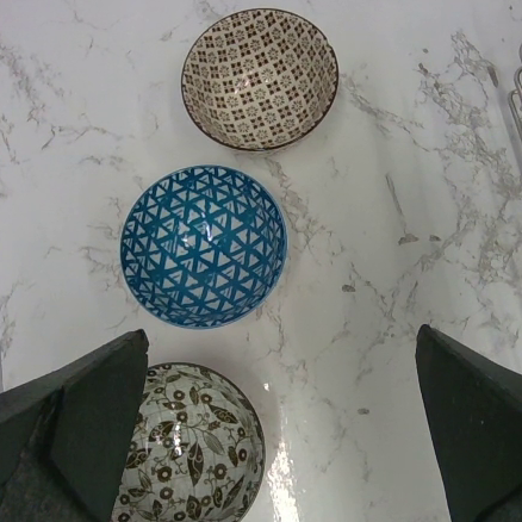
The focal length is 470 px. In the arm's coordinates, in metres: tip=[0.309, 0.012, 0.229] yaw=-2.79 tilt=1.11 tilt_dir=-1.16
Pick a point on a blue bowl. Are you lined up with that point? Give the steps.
Blue bowl: at (204, 246)
Going straight down, the gripper lands at: (314, 368)
Offset right in the picture ≈ -0.085 m
Offset up in the picture ≈ 0.096 m
Picture right, in the arm's axes = (cos(yaw), sin(yaw)) = (cos(-2.79), sin(-2.79)) = (-0.939, -0.344)
Picture up, in the arm's axes = (-sin(yaw), cos(yaw)) = (0.344, -0.939)
Move = offset right × picture right + offset up × picture up = -0.085 × (-0.939, -0.344) + 0.096 × (0.344, -0.939) = (0.113, -0.061) m
Goal = tip + move = (0.309, 0.012) + (0.113, -0.061) = (0.422, -0.049) m
Distance to move = √(0.113² + (-0.061)²) = 0.128 m
Lined up (within 0.02 m)? 0.128 ≥ 0.02, so no
